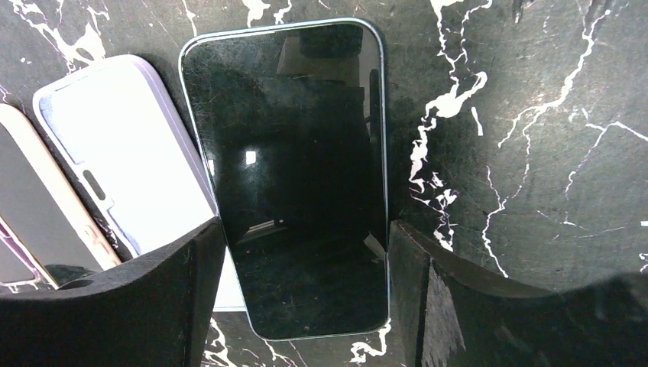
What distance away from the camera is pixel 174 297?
0.094m

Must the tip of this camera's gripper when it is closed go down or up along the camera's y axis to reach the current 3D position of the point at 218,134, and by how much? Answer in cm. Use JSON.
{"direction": "up", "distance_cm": 3.8}

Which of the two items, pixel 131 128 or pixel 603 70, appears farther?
pixel 131 128

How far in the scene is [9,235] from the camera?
0.801 ft

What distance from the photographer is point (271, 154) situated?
0.130 meters

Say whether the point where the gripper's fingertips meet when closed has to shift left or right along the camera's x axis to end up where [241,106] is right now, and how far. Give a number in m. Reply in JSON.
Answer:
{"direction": "left", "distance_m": 0.023}

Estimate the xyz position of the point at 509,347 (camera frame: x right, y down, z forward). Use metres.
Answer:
(0.032, 0.028, 0.057)

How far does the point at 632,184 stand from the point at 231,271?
191mm

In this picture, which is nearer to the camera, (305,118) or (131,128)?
(305,118)

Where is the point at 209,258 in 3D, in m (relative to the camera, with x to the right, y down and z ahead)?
(-0.042, 0.026, 0.122)

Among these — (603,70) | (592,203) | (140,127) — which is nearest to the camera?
(603,70)

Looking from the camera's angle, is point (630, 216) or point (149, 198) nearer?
point (630, 216)

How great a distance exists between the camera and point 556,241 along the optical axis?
134 mm

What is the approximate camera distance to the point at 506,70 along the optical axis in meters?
0.110

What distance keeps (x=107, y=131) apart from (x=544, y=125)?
200 millimetres

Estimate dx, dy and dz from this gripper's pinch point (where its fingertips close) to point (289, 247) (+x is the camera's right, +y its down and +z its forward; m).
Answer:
(-0.007, 0.009, -0.003)

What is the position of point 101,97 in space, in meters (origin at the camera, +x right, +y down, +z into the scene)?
(-0.111, -0.044, 0.162)

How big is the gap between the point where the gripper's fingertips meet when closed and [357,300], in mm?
44

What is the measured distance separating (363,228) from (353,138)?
0.131 ft

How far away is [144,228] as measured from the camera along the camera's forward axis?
0.200 m

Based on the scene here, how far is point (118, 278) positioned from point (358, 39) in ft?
0.329

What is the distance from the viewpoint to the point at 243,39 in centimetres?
11.4

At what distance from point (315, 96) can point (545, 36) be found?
76mm

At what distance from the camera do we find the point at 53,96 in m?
0.168

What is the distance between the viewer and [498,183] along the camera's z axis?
0.129 m

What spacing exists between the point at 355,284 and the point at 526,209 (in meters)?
0.078

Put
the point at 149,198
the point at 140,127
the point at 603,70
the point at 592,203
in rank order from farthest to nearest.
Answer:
the point at 149,198 > the point at 140,127 > the point at 592,203 > the point at 603,70
